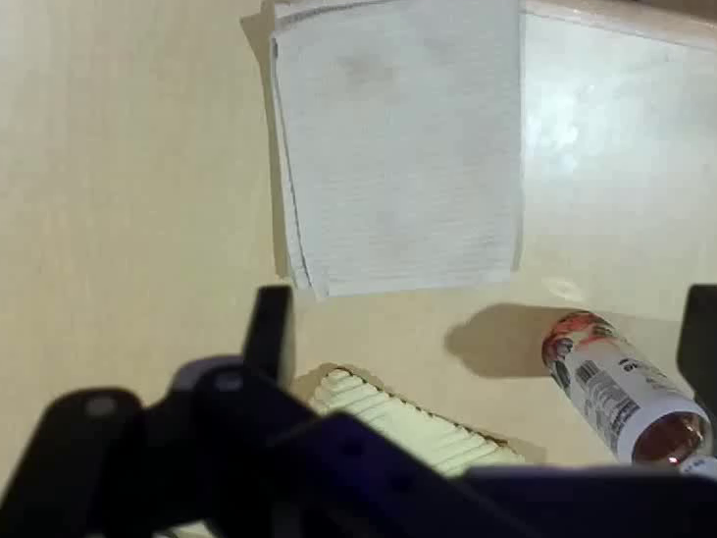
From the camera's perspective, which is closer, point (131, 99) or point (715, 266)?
point (131, 99)

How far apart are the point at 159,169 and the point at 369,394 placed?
250 millimetres

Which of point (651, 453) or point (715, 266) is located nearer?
point (651, 453)

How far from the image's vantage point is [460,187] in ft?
1.82

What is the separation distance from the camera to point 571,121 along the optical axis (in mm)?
552

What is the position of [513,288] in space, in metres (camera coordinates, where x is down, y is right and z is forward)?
(0.016, 0.128, 0.597)

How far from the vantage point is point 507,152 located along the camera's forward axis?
54.6 centimetres

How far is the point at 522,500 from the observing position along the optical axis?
0.09m

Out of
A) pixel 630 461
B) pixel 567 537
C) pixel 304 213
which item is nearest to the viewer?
pixel 567 537

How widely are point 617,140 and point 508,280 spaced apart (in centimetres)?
13.9

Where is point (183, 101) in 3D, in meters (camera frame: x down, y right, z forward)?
(-0.120, -0.125, 0.511)

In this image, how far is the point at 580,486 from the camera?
0.10 m

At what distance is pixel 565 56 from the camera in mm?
535

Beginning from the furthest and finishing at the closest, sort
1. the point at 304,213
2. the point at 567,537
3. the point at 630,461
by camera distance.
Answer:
the point at 304,213 → the point at 630,461 → the point at 567,537

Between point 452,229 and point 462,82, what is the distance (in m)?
0.11

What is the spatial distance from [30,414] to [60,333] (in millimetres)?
76

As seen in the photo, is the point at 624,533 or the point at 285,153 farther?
the point at 285,153

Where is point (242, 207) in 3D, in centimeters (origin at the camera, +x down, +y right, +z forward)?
(-4.7, -8.8, 54.3)

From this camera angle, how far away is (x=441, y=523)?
0.255 feet

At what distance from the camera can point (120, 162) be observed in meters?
0.52

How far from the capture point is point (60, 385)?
0.57m

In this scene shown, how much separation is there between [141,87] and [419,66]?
0.652 feet

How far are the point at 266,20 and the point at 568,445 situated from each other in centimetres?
44.7
